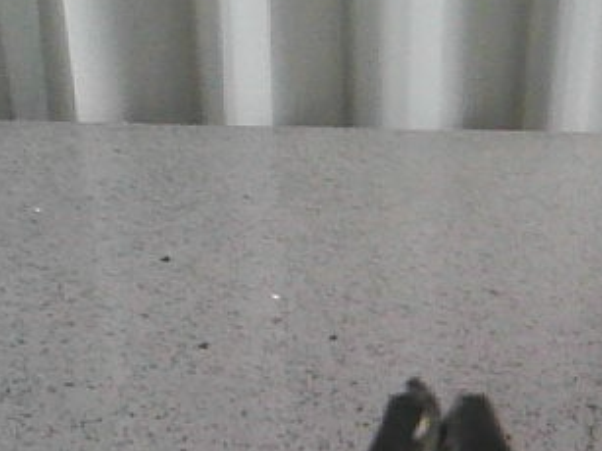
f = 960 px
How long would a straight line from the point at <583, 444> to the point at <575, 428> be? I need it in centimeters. roughly 0.9 centimeters
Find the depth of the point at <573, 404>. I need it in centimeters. The camera is 40.6 centimeters from the point at <573, 404>.
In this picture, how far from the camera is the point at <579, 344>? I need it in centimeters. Approximately 44.8 centimeters.
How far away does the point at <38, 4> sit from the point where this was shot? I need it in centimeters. The camera is 73.1 centimeters from the point at <38, 4>.
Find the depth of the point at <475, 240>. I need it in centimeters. Around 54.9 centimeters.
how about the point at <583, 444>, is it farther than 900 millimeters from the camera nope
